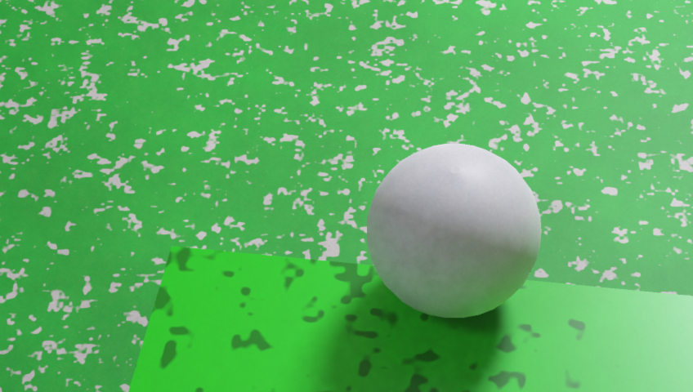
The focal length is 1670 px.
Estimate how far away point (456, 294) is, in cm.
43.4
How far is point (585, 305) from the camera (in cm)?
46.2
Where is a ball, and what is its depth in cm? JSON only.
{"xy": [453, 230], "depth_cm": 42.7}
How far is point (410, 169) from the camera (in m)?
0.439
